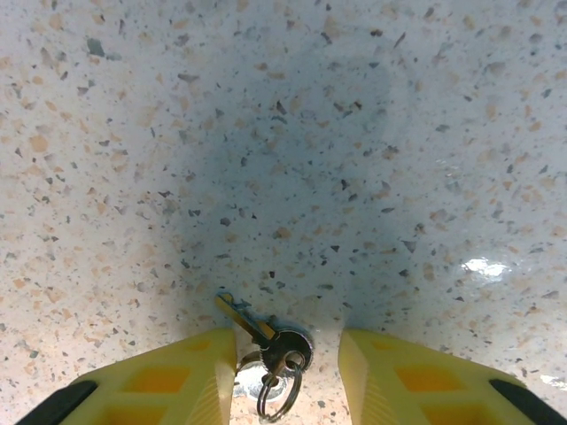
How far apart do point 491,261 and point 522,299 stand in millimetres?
13

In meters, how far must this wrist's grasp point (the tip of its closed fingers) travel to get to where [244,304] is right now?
0.02

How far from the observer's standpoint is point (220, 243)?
0.09m

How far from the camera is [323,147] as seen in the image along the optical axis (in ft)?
0.25

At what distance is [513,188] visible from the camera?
76mm

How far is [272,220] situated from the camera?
0.271 ft

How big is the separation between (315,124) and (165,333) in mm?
68

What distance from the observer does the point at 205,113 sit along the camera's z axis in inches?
3.03

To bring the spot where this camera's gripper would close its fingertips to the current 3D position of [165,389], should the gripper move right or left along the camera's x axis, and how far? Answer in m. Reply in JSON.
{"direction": "left", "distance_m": 0.027}

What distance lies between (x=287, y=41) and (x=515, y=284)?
0.252ft

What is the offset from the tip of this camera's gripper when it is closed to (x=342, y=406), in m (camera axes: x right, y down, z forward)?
(0.015, 0.019, 0.004)

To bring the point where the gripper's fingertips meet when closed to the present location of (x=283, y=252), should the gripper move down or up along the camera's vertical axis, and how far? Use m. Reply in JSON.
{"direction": "up", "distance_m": 0.026}

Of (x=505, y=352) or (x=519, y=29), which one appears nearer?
(x=519, y=29)

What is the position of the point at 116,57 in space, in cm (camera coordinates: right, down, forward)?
(-3.7, -3.5, 7.5)

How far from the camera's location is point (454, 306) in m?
0.09

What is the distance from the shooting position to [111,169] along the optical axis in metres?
0.08

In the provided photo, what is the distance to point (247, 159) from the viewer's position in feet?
0.26

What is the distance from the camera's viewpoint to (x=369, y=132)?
7.5 cm

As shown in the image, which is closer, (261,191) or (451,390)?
(451,390)

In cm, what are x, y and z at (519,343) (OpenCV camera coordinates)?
(5.9, 3.2, 8.7)

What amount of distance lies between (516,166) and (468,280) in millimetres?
28

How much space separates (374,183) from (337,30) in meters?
0.03

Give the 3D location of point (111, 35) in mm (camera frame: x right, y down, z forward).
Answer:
(-37, -39, 74)

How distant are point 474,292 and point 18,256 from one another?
118mm
